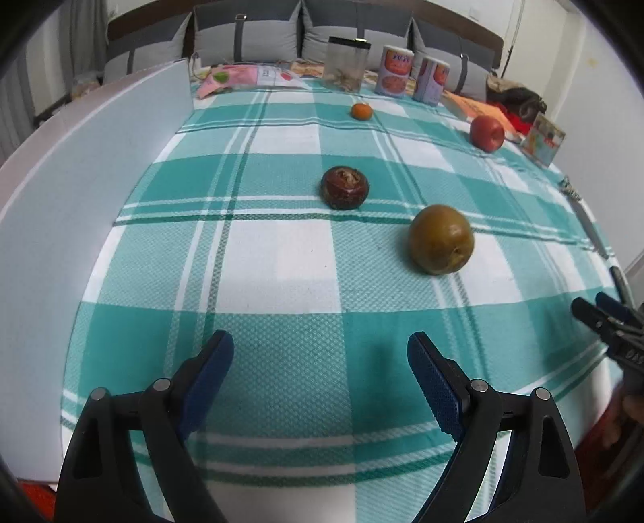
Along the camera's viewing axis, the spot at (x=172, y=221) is 0.18 m out.
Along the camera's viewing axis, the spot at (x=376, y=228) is 0.19 m out.
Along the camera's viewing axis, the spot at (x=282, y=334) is 0.14 m out.
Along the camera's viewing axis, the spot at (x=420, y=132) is 0.33 m out.
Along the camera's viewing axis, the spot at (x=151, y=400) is 0.06 m out.
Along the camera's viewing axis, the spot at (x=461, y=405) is 0.06 m out.
